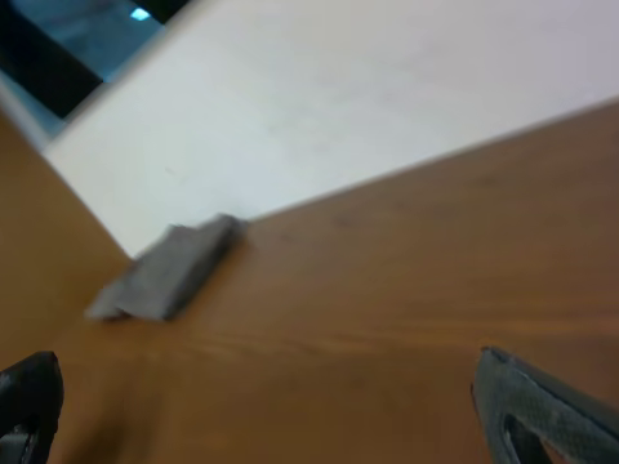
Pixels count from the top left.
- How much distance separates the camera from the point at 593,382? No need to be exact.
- ~27 cm.
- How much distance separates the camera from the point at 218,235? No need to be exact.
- ~73 cm.
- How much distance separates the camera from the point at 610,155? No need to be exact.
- ~44 cm.
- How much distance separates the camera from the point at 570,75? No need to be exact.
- ~49 cm.
